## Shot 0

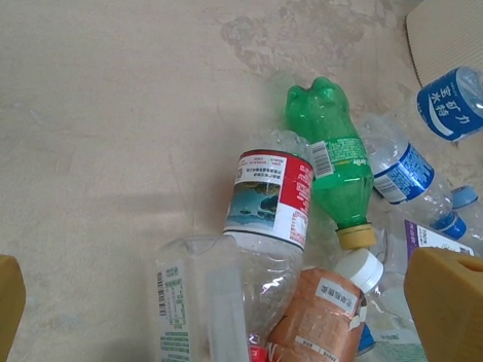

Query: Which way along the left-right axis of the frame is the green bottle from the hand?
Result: right
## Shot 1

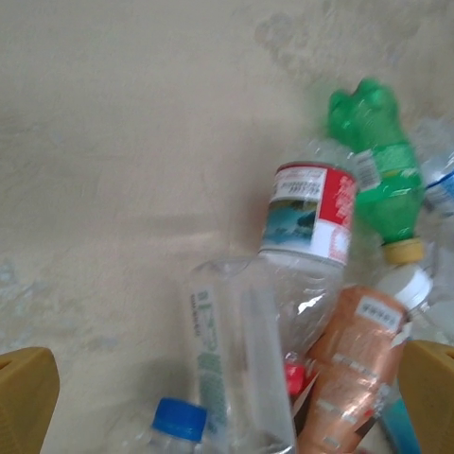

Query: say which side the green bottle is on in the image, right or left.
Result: right
